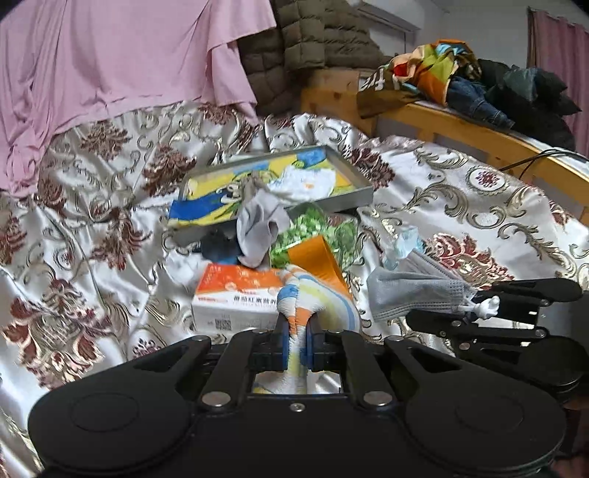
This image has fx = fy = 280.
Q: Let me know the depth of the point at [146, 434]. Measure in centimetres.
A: 4.2 cm
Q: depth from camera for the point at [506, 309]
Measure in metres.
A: 0.160 m
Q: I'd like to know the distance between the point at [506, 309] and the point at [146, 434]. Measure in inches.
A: 8.7 in
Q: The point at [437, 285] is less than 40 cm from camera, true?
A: Yes
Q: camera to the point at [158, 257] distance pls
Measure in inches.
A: 15.9 in
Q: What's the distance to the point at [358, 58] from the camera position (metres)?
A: 0.772 m
